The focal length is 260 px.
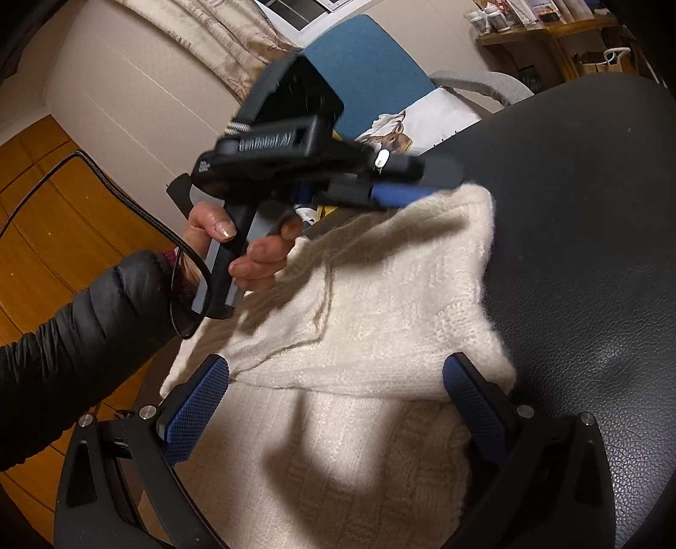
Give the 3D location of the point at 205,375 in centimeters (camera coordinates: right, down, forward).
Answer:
(-5.0, 3.7, 8.7)

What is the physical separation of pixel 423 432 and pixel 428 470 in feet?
0.068

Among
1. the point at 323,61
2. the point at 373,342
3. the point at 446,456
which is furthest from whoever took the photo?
the point at 323,61

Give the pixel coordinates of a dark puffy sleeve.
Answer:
(85, 338)

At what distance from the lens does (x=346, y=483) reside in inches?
4.36

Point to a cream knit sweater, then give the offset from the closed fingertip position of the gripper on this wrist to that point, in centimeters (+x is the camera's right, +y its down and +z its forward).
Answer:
(359, 320), offset (1.8, -0.9, 5.1)

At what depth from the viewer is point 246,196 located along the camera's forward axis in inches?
7.12

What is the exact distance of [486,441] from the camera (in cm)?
6.2

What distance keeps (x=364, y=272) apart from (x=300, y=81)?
159 millimetres

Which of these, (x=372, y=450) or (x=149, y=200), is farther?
(x=149, y=200)

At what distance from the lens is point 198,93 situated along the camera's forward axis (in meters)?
0.893

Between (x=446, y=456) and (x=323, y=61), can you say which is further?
(x=323, y=61)

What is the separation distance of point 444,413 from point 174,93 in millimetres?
1546

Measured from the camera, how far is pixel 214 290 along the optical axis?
19.3 cm

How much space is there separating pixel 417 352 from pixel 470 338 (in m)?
0.031

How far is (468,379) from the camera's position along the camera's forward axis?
8.3cm

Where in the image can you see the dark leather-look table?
[582,270]

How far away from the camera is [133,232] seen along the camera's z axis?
125.8cm

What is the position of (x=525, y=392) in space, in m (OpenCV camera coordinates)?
(0.091, 0.052, 0.088)

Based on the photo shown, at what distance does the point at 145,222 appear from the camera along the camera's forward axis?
1.351m
